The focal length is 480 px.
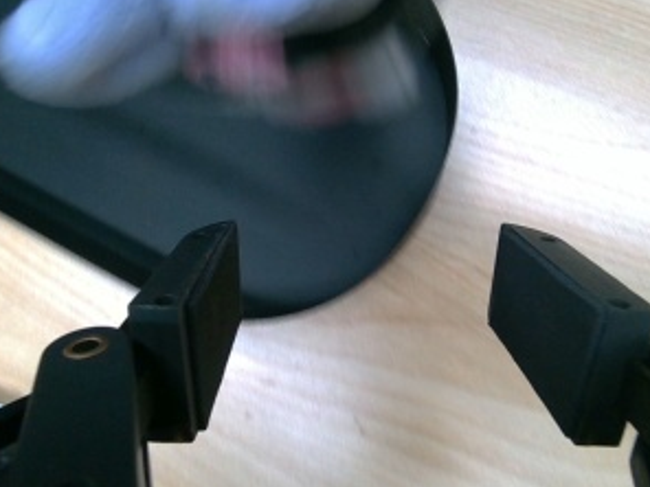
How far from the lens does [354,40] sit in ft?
0.63

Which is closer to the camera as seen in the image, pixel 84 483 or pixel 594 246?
pixel 84 483

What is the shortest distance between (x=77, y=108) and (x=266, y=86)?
0.299ft

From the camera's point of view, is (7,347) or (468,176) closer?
(468,176)

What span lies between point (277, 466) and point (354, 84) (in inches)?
6.25

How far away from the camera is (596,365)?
0.07 metres

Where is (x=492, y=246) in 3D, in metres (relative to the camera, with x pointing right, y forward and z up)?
(0.064, 0.182, -0.001)

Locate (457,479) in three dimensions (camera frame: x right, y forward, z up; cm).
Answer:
(5.0, 18.0, -8.9)

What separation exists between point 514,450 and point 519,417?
0.01 m

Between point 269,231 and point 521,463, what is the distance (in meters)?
0.13

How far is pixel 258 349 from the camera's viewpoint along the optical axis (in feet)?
0.65

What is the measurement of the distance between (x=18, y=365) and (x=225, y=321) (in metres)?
0.18

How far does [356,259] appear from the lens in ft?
0.62

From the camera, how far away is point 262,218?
19.9cm

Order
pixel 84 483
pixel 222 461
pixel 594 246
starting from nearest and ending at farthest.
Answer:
pixel 84 483 → pixel 594 246 → pixel 222 461

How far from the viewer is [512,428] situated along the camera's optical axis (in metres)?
0.18

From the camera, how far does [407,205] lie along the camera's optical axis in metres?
0.19

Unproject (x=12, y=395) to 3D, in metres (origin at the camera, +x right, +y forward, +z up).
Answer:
(-0.146, 0.221, -0.071)

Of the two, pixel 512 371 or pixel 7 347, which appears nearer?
pixel 512 371

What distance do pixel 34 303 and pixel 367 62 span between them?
186mm

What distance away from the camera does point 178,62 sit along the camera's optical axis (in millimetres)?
209

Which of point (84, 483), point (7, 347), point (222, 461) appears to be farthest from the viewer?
point (7, 347)

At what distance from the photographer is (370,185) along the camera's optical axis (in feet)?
0.62
